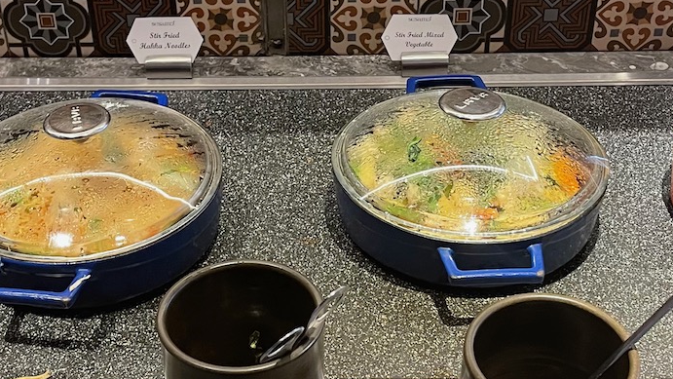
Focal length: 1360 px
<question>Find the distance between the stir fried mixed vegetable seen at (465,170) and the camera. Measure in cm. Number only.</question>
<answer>130.8</answer>
